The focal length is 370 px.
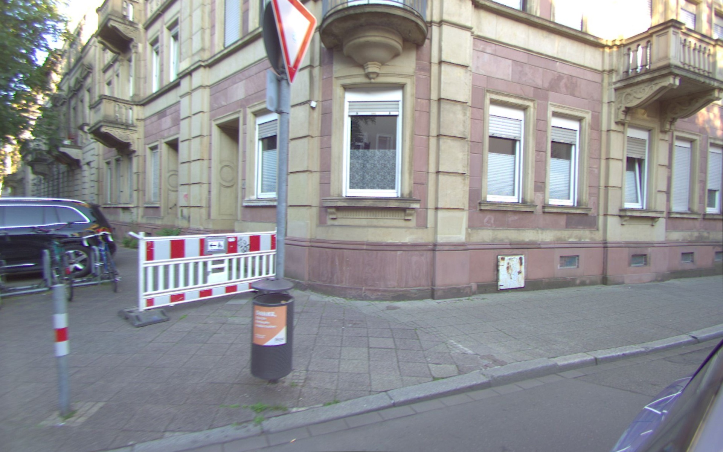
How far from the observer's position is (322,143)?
263 inches

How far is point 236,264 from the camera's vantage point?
8451mm

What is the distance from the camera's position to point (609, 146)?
27.1 ft

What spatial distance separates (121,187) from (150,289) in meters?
10.7

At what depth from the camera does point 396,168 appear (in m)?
6.52

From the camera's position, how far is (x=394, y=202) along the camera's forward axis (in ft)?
20.2

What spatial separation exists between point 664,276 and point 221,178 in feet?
36.5

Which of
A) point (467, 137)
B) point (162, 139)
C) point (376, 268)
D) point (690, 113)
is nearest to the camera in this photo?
point (376, 268)

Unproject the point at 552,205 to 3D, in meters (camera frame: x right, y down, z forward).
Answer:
(3.98, -0.32, 7.59)

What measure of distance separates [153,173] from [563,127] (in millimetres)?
12797

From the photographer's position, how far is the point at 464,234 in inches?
261

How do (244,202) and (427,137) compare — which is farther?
(244,202)

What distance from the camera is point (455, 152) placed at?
21.4 ft

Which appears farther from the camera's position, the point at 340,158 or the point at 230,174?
the point at 230,174

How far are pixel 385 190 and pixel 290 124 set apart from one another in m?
3.52

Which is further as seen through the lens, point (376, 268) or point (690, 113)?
point (690, 113)

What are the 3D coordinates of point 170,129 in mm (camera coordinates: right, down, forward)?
(-5883, -2803, 11770)

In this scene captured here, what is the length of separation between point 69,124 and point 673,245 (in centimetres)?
3035

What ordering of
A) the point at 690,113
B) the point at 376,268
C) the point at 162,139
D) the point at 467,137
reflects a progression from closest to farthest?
the point at 376,268, the point at 467,137, the point at 690,113, the point at 162,139

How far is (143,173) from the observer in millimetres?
13582

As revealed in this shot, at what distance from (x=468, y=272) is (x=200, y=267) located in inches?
236

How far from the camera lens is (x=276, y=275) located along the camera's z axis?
24.2ft

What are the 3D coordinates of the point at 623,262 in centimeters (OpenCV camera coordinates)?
(595, 88, 833)
